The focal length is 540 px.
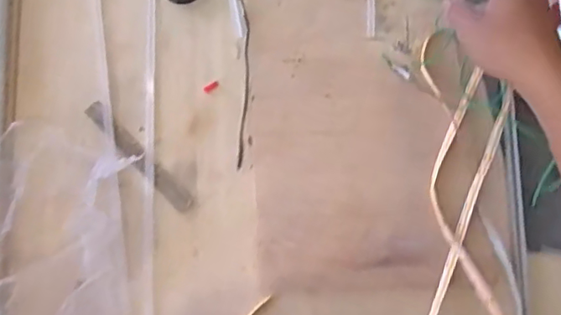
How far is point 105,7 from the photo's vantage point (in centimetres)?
64.9

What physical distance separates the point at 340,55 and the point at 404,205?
19.5 cm

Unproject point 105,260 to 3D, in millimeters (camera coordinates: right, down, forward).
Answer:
(-181, 106, 550)

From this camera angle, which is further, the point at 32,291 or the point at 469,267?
the point at 469,267

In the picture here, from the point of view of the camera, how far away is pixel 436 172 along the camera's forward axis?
0.618m

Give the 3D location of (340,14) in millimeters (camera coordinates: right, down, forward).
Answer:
(75, -181, 672)

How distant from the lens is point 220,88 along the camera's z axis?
2.097ft

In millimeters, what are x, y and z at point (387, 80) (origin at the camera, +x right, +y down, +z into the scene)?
(128, -93, 647)

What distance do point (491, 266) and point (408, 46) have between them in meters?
0.269

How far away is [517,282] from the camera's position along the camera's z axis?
592 millimetres

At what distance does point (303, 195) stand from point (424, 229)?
13.6 centimetres

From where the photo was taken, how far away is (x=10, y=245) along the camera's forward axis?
0.548m

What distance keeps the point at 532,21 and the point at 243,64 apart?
0.336 meters

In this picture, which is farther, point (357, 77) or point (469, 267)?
point (357, 77)

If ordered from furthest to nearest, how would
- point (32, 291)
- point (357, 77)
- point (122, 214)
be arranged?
1. point (357, 77)
2. point (122, 214)
3. point (32, 291)

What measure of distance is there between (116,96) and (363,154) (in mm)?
296

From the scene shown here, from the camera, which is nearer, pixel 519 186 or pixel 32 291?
pixel 32 291

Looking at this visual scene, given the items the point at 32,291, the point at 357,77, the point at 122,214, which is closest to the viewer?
the point at 32,291

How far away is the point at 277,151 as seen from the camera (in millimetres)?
615

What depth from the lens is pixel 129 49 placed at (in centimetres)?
63.6

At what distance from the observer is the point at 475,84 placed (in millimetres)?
650

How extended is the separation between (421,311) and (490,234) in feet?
0.376

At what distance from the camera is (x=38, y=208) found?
1.876 ft
